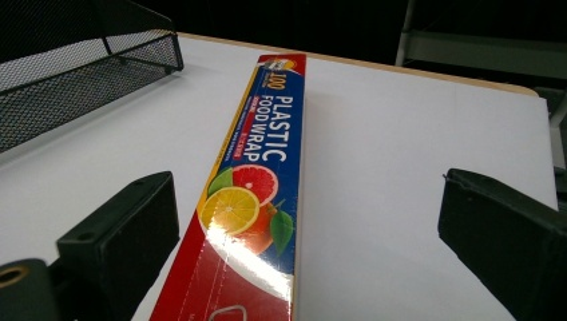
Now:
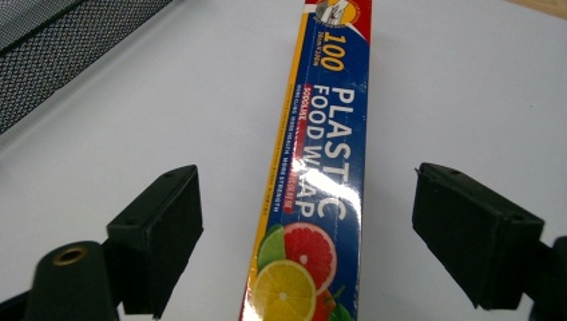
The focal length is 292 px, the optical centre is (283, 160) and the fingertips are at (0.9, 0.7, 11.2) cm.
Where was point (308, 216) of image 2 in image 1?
[254, 160]
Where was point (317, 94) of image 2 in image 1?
[264, 99]
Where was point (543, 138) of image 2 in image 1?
[454, 143]
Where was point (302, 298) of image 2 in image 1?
[247, 209]
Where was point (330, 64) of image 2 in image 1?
[275, 86]
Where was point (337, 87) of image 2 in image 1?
[280, 96]
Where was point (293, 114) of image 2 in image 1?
[245, 110]
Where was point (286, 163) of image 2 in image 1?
[237, 134]
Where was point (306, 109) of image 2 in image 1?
[255, 106]
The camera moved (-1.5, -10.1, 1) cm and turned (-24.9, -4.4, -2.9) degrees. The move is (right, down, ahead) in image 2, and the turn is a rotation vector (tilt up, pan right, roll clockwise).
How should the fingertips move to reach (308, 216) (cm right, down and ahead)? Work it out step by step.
Match in image 1: (254, 160)
Lens distortion: small
Without the rotation = (254, 160) rotated by (24.9, 4.4, 2.9) degrees = (279, 24)
Shift in y = 24 − 216 = -192 px
Pixels from centre = 24 − 160 = -136 px
Depth = (focal length × move down − pixels from centre × move ahead) ÷ shift = (292 × (-10.1) − (-136) × 1) ÷ (-192) = (-2949.2 − (-136)) ÷ (-192) = -2813.2 ÷ (-192) = 14.7 cm
Right of the camera = (x − centre x) × depth ÷ focal length = (308 − 283) × 14.7 ÷ 292 = 1.3 cm
Down from the camera = (y − centre y) × depth ÷ focal length = (216 − 160) × 14.7 ÷ 292 = 2.8 cm
From the fingertips = (right, down, depth) − fingertips = (1.3, 2.8, 14.7) − (0.9, 0.7, 11.2) = (0.4, 2.1, 3.5) cm
If I closed now, would that point be between the fingertips? no
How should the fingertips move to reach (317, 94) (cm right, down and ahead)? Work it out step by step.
Match in image 1: (264, 99)
Lens distortion: small
Without the rotation = (264, 99) rotated by (24.9, 4.4, 2.9) degrees = (293, -58)
Shift in y = -58 − 94 = -152 px
Pixels from centre = -58 − 160 = -218 px
Depth = (focal length × move down − pixels from centre × move ahead) ÷ shift = (292 × (-10.1) − (-218) × 1) ÷ (-152) = (-2949.2 − (-218)) ÷ (-152) = -2731.2 ÷ (-152) = 18.0 cm
Right of the camera = (x − centre x) × depth ÷ focal length = (317 − 283) × 18.0 ÷ 292 = 2.1 cm
Down from the camera = (y − centre y) × depth ÷ focal length = (94 − 160) × 18.0 ÷ 292 = -4.1 cm
From the fingertips = (right, down, depth) − fingertips = (2.1, -4.1, 18.0) − (0.9, 0.7, 11.2) = (1.2, -4.8, 6.8) cm
If I closed now, would that point be between the fingertips? no
